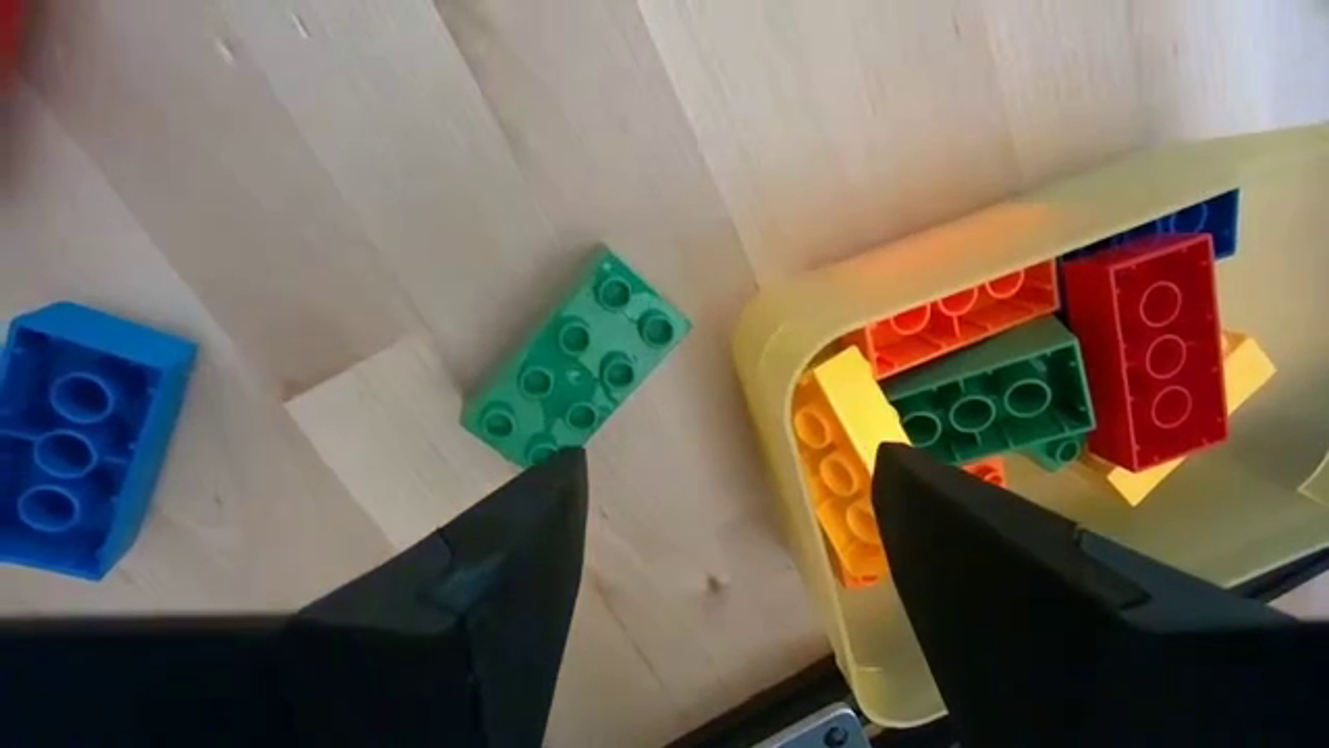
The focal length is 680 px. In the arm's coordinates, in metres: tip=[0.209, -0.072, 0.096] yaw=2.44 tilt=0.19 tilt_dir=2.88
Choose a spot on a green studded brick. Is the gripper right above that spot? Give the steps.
Green studded brick: pixel (578, 356)
Going straight down, the gripper lands at: (647, 357)
Error right in the image ≈ -0.020 m
Error up in the image ≈ 0.002 m
Image right, in the arm's axes = (cos(yaw), sin(yaw)) = (cos(2.44), sin(2.44)) = (-0.764, 0.645)
Image up, in the arm's axes = (-sin(yaw), cos(yaw)) = (-0.645, -0.764)
Move = error right · image right + error up · image up = -0.020 · (-0.764, 0.645) + 0.002 · (-0.645, -0.764) = (0.014, -0.014) m
Target = tip + move = (0.209, -0.072) + (0.014, -0.014) = (0.223, -0.086) m
Length of the move = √(0.014² + (-0.014)²) = 0.01980 m
Lined up (within 0.02 m)? 0.01980 < 0.02, so yes
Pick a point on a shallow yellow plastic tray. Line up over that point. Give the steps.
Shallow yellow plastic tray: pixel (977, 312)
Going straight down, the gripper lands at: (647, 357)
Error right in the image ≈ 0.106 m
Error up in the image ≈ 0.008 m
Image right, in the arm's axes = (cos(yaw), sin(yaw)) = (cos(2.44), sin(2.44)) = (-0.764, 0.645)
Image up, in the arm's axes = (-sin(yaw), cos(yaw)) = (-0.645, -0.764)
Move = error right · image right + error up · image up = 0.106 · (-0.764, 0.645) + 0.008 · (-0.645, -0.764) = (-0.086, 0.062) m
Target = tip + move = (0.209, -0.072) + (-0.086, 0.062) = (0.123, -0.010) m
Length of the move = √((-0.086)² + 0.062²) = 0.106 m
Lined up before moving (within 0.02 m)? 0.106 ≥ 0.02, so no
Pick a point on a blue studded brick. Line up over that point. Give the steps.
Blue studded brick: pixel (77, 433)
Going straight down, the gripper lands at: (647, 357)
Error right in the image ≈ -0.143 m
Error up in the image ≈ -0.011 m
Image right, in the arm's axes = (cos(yaw), sin(yaw)) = (cos(2.44), sin(2.44)) = (-0.764, 0.645)
Image up, in the arm's axes = (-sin(yaw), cos(yaw)) = (-0.645, -0.764)
Move = error right · image right + error up · image up = -0.143 · (-0.764, 0.645) + (-0.011) · (-0.645, -0.764) = (0.116, -0.084) m
Target = tip + move = (0.209, -0.072) + (0.116, -0.084) = (0.325, -0.156) m
Length of the move = √(0.116² + (-0.084)²) = 0.143 m
Lined up before moving (within 0.02 m)? 0.143 ≥ 0.02, so no
